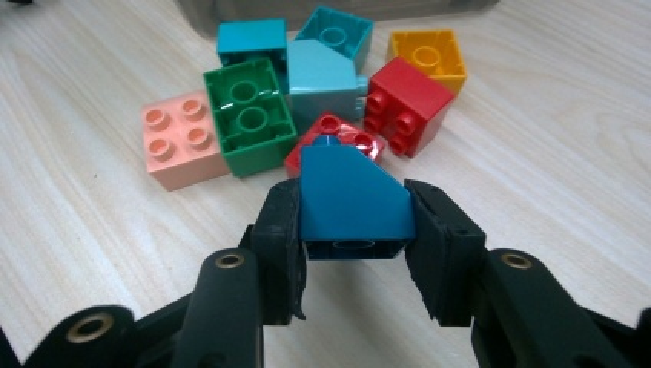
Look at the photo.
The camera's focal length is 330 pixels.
| the blue sloped block near x=350, y=201 depth from viewpoint (inches) | 3.3 |
| distance camera to the spot at x=594, y=187 (inches) | 6.0 |
| depth at the spot at x=46, y=166 (inches) | 6.4 |
| farther from lens, the spot at x=616, y=129 or the spot at x=37, y=341 | spot at x=616, y=129 |
| farther target (the spot at x=426, y=115, the spot at x=453, y=49) | spot at x=453, y=49 |
